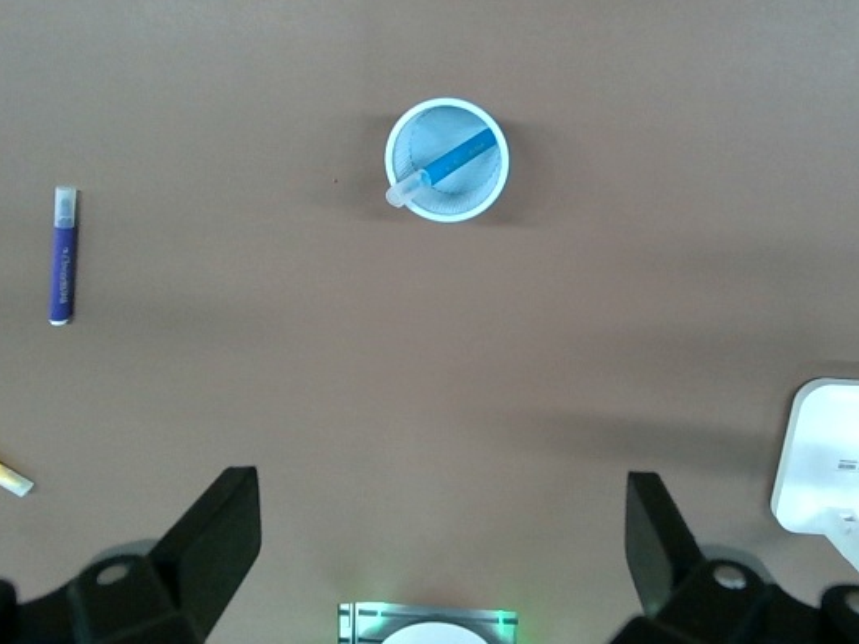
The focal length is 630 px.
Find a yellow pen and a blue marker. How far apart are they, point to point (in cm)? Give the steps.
Yellow pen: at (18, 486), depth ≈ 63.1 cm
Blue marker: at (63, 236), depth ≈ 56.1 cm
Gap across the image ≈ 27.0 cm
Depth gap = 63.1 - 56.1 = 7.0 cm
Straight-line distance = √(gap across the image² + depth gap²) = √(27.0² + 7.0²) = 27.9 cm
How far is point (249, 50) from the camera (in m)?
0.529
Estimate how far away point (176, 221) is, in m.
0.568
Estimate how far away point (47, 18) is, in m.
0.522
